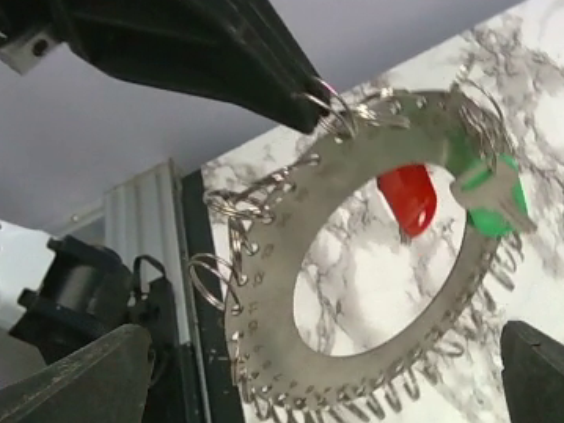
the red-tagged key left/right of gripper = right
forward end effector travel left to the red-tagged key = 8.3 cm
